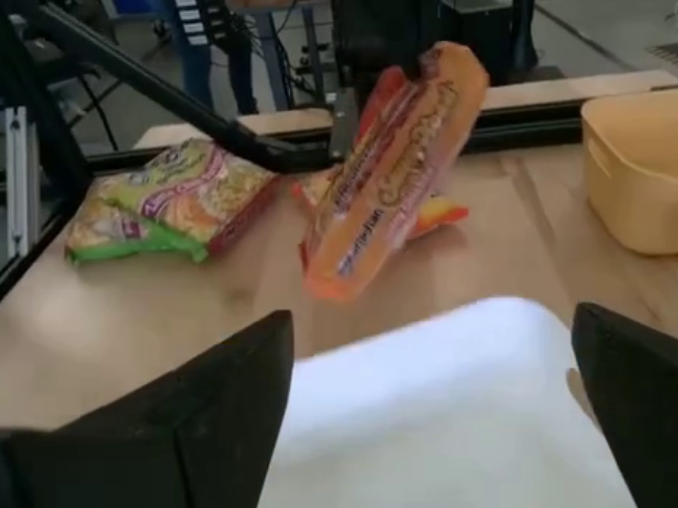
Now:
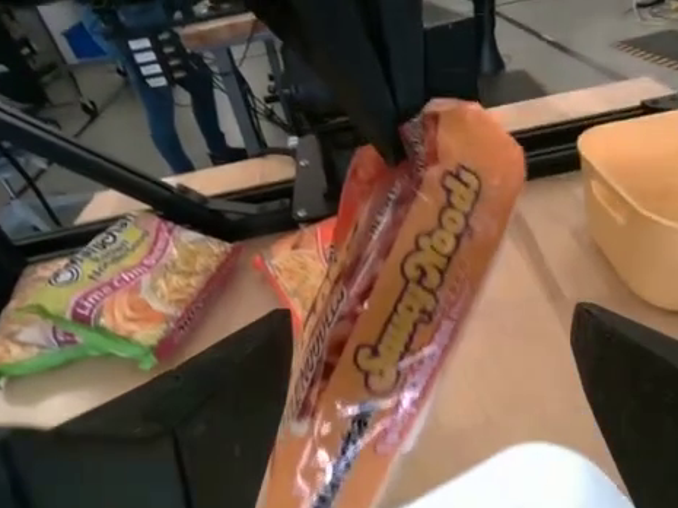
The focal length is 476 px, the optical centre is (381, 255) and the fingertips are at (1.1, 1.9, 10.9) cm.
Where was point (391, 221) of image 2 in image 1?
[404, 109]
